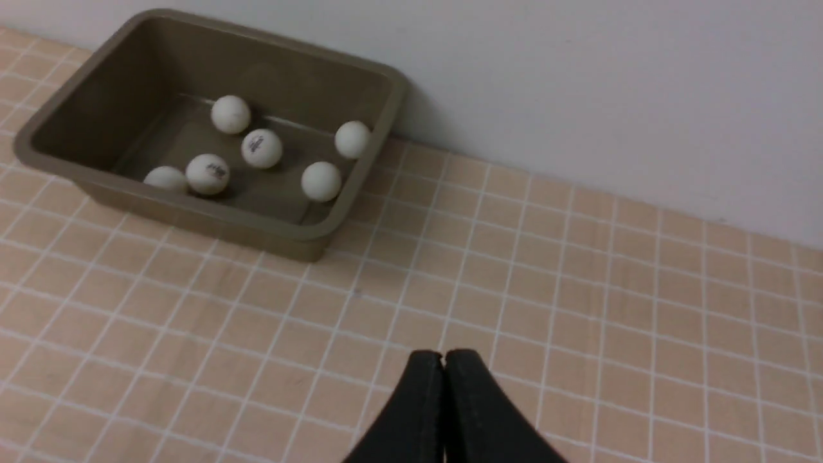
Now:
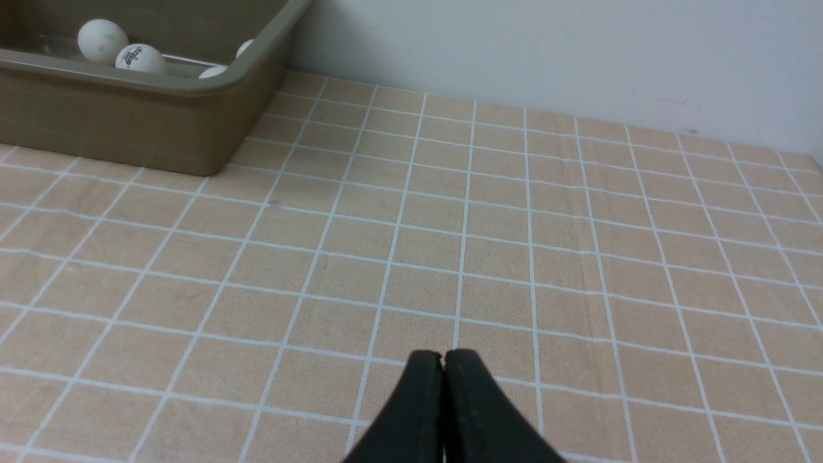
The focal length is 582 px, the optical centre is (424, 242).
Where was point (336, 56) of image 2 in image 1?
[413, 126]
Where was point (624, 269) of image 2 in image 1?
[619, 376]
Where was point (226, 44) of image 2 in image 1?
[329, 117]
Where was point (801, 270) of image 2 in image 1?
[768, 386]
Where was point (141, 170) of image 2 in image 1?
[263, 253]
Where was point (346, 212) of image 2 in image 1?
[410, 304]
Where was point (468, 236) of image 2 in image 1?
[500, 334]
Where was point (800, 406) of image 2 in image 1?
out of view
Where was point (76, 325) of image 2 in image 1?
[226, 400]
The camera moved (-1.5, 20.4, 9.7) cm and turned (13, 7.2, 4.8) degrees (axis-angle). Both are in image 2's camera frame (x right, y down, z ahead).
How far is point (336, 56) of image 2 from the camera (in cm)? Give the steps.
In image 1: (413, 126)
Lens distortion: small
With the camera's turn undone = (413, 126) rotated by (-13, -7.2, -4.8) degrees = (336, 263)
Disparity in y = 263 - 56 = 207 px
Pixels from centre = 263 - 242 = 21 px
Depth = (focal length * move down - pixels from centre * move ahead) / disparity = (582 * 20.4 - 21 * 9.7) / 207 = (11872.8 - 203.7) / 207 = 11669.1 / 207 = 56.4 cm
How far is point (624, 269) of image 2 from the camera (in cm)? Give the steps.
In image 1: (619, 376)
Lens distortion: small
With the camera's turn undone = (619, 376) rotated by (-13, -7.2, -4.8) degrees = (569, 502)
Disparity in y = 502 - 269 = 233 px
Pixels from centre = 502 - 242 = 260 px
Depth = (focal length * move down - pixels from centre * move ahead) / disparity = (582 * 20.4 - 260 * 9.7) / 233 = (11872.8 - 2522) / 233 = 9350.8 / 233 = 40.1 cm
